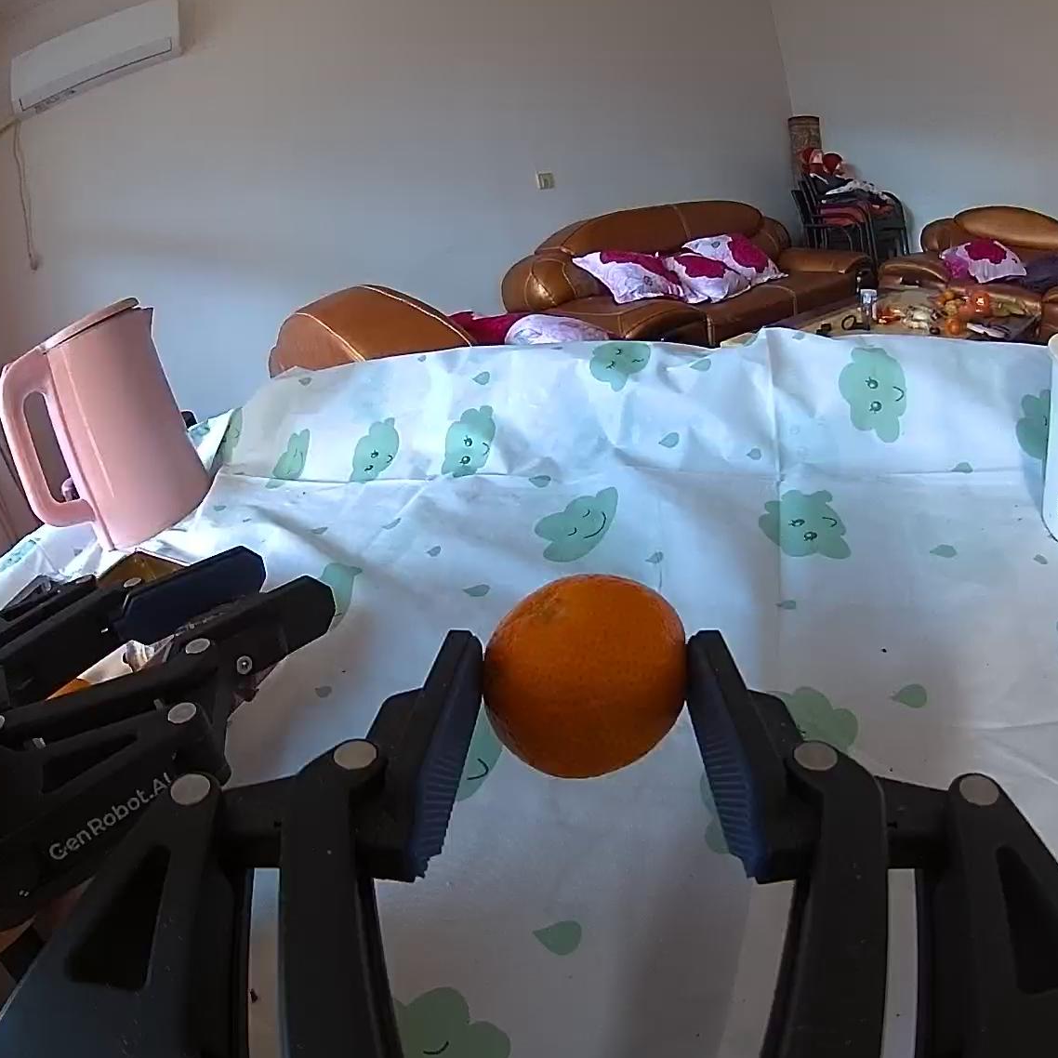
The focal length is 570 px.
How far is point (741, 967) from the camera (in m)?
0.11
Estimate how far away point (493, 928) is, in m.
0.13
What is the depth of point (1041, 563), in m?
0.21
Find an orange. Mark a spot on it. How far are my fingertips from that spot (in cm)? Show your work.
Where the fingertips would meet: pixel (584, 655), depth ≈ 12.9 cm
Orange: pixel (585, 677), depth ≈ 10.5 cm
Ahead = object depth − fingertip depth = 10.5 − 12.9 = -2.4 cm
Right of the fingertips ≈ 0.0 cm
Down from the fingertips ≈ -0.3 cm
Straight-line distance = √(ahead² + right² + down²) = √((-2.4)² + 0.0² + (-0.3)²) = 2.4 cm
